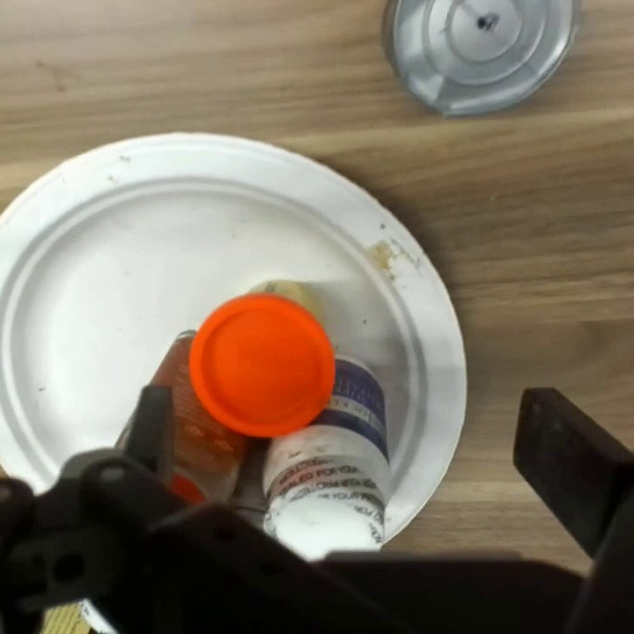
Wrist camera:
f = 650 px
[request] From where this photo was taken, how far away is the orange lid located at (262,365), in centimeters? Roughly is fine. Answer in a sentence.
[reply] The orange lid located at (262,365) has a depth from the camera of 22 centimeters.
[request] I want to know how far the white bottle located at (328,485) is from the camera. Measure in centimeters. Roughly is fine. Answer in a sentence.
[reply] The white bottle located at (328,485) lies at roughly 20 centimeters from the camera.
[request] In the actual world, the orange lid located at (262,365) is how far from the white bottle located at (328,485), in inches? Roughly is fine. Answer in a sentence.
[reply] In the real scene, the orange lid located at (262,365) and the white bottle located at (328,485) are separated by 2 inches, point to point.
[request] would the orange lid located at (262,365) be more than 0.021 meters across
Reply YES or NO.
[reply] YES
